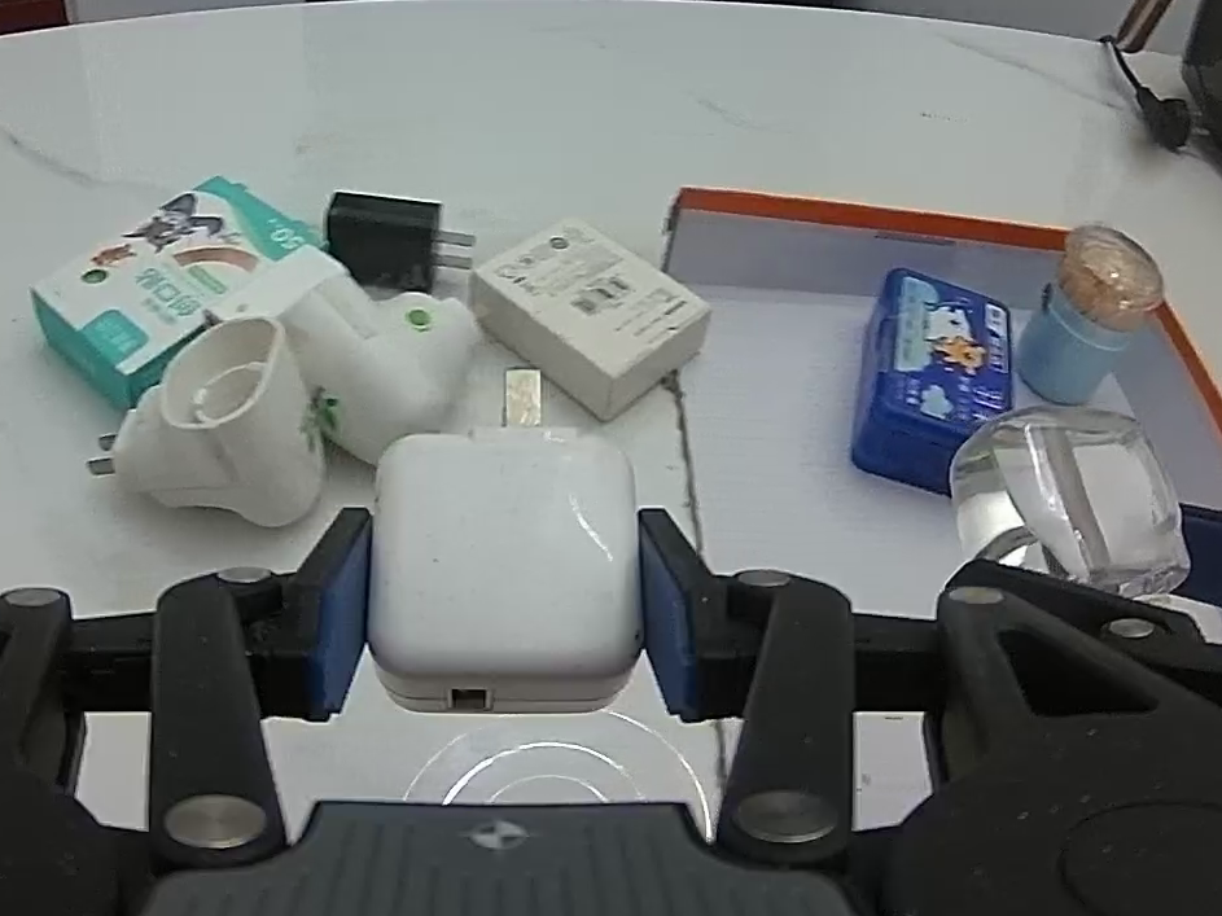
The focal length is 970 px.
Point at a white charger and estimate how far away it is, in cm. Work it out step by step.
Location: (502, 569)
Edges: (504, 426), (504, 711)
Apparent size = 711 - 426 = 285 px
Actual size ≈ 4.1 cm
Distance = focal length × actual size / apparent size = 970 × 4.1 / 285 = 14.0 cm
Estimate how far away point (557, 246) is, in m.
0.38
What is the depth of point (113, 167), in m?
0.44
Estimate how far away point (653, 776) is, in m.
0.25
